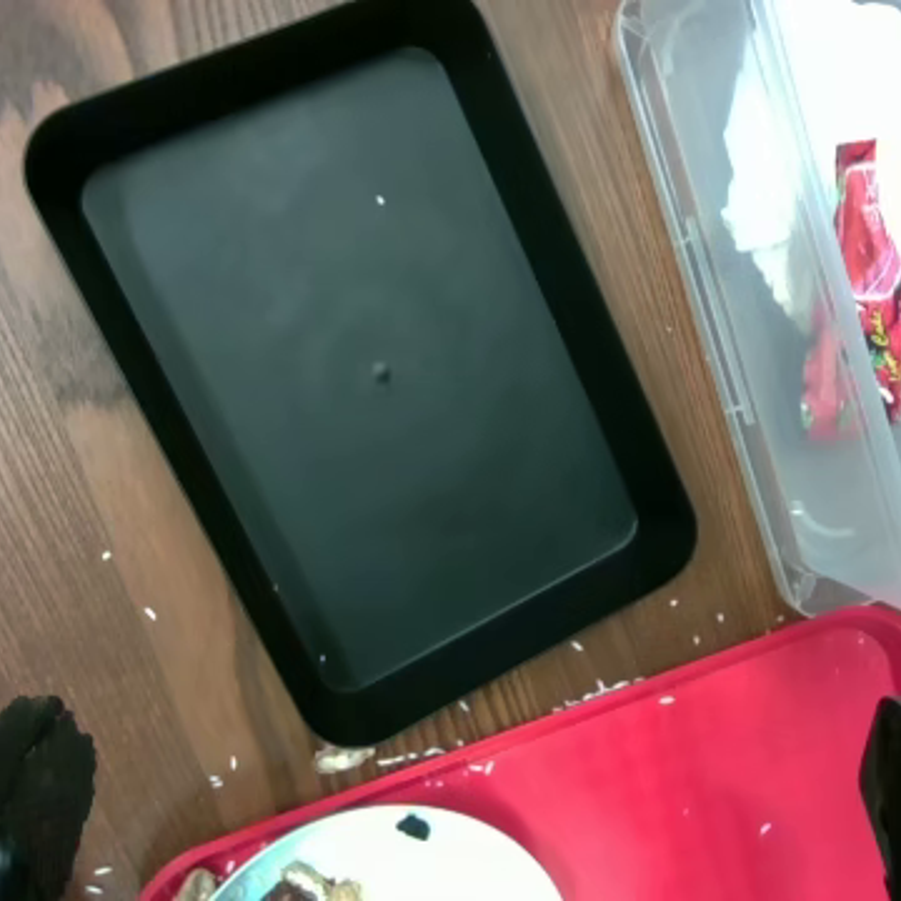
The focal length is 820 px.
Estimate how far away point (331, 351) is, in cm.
35.2
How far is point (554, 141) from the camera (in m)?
0.371
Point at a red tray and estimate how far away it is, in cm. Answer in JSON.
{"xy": [671, 789], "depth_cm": 40.1}
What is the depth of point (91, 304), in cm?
31.1
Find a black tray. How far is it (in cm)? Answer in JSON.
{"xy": [294, 196], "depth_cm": 34.5}
